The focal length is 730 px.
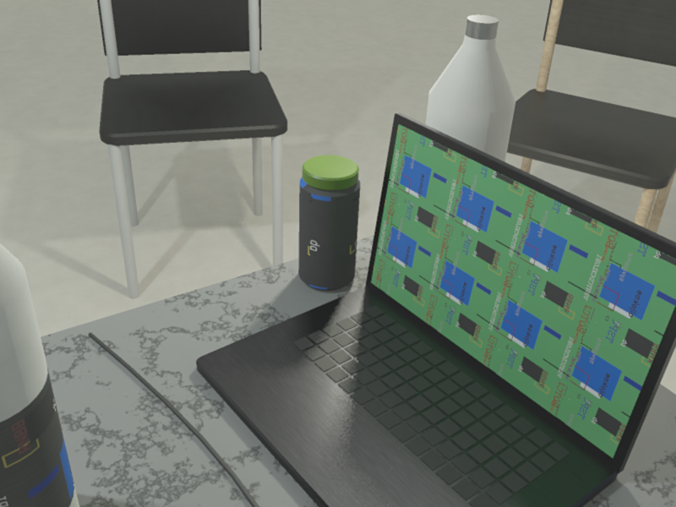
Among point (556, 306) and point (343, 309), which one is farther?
point (343, 309)

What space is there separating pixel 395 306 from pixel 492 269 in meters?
0.154

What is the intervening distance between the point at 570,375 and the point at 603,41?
4.838 feet

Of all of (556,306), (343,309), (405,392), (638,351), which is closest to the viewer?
(638,351)

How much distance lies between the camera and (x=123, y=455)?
63.0 centimetres

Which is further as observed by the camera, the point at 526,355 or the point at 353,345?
the point at 353,345

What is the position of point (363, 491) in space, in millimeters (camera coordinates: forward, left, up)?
(592, -21, -193)

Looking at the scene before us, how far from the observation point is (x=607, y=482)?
0.613m

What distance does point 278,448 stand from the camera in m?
0.628

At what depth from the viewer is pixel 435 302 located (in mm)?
754

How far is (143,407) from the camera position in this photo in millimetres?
679

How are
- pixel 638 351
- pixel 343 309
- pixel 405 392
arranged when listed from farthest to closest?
pixel 343 309
pixel 405 392
pixel 638 351

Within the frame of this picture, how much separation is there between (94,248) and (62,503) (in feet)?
5.441

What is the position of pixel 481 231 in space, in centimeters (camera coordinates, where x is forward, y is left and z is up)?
(68.5, -13.5, 2.0)

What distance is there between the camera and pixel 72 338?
29.89 inches

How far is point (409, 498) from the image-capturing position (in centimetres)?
58.8

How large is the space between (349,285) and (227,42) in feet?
4.352

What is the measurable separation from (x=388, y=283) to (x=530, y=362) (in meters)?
0.195

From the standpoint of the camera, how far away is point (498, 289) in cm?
68.3

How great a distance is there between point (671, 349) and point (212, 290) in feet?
1.610

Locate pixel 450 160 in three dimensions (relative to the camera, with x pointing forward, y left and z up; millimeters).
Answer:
(697, -108, 88)

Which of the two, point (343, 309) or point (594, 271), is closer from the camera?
point (594, 271)

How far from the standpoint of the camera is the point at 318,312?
2.605ft
